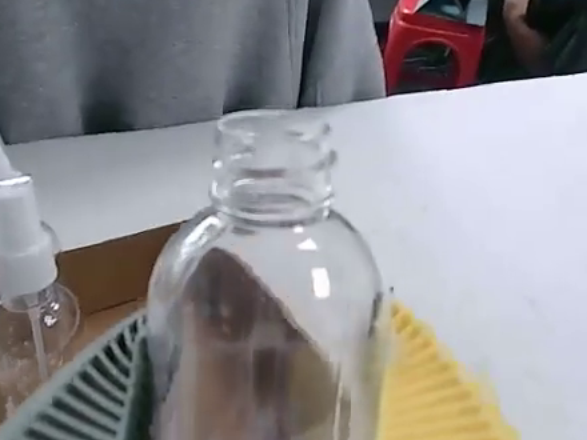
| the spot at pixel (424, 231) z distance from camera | 0.46 m |
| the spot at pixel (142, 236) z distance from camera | 0.37 m |
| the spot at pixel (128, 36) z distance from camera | 0.49 m |
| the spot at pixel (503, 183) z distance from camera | 0.51 m |
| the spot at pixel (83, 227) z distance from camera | 0.44 m |
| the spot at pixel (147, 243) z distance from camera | 0.38 m |
